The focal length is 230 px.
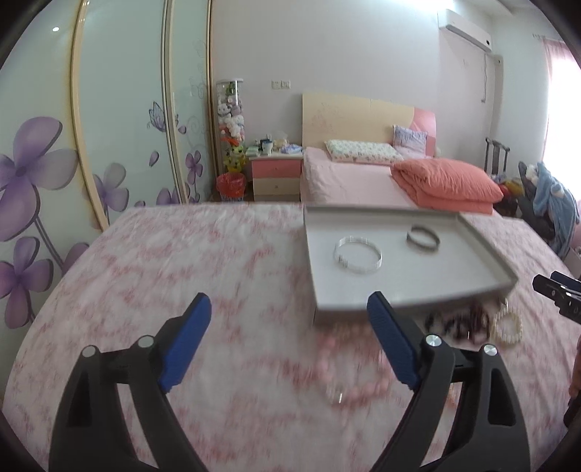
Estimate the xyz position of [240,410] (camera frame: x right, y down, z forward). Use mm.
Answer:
(-41, 142, 138)

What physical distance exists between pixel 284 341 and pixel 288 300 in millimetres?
52

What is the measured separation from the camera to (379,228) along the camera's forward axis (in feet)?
1.19

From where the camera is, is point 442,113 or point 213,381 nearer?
point 213,381

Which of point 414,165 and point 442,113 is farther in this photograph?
point 442,113

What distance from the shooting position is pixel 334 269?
0.929ft

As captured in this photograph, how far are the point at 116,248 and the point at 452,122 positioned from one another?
10.052ft

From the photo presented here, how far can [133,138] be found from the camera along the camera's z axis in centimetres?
85.0

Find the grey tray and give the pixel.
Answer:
(484, 251)

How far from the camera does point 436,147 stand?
6.735ft

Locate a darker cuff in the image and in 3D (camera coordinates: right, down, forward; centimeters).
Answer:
(422, 239), at (22.7, 0.5, 33.8)

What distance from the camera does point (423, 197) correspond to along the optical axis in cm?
111.1

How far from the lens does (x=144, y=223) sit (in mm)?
381

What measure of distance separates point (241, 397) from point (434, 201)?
51.89 inches

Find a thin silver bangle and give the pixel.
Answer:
[357, 255]

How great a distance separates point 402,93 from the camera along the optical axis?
177.9 cm

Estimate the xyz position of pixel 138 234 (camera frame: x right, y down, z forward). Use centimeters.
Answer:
(-28.4, -0.3, 34.9)

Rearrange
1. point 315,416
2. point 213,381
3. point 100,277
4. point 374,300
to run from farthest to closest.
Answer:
point 100,277
point 213,381
point 315,416
point 374,300

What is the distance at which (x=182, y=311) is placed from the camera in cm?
22.1

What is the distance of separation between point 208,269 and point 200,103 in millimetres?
1895
